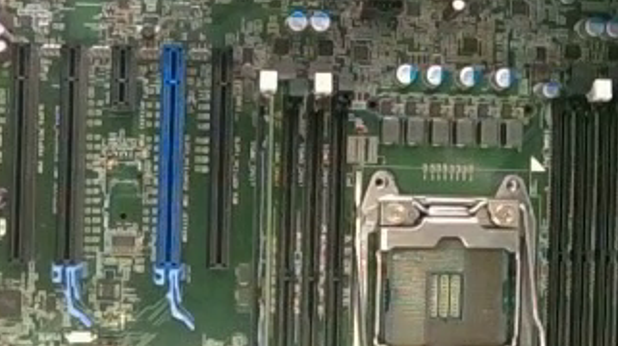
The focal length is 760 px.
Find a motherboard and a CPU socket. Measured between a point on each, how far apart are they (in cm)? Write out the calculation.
Motherboard: pixel (283, 198), depth ≈ 32.1 cm
CPU socket: pixel (441, 295), depth ≈ 32.2 cm
Gap in the image plane ≈ 7.9 cm
Depth gap = 32.2 - 32.1 = 0.1 cm
Total distance = sqrt(gap in the image plane^2 + depth gap^2) = sqrt(7.9^2 + 0.1^2) = 7.9 cm
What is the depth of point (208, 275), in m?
0.322
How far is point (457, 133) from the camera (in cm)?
31.9
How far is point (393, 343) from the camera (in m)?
0.321
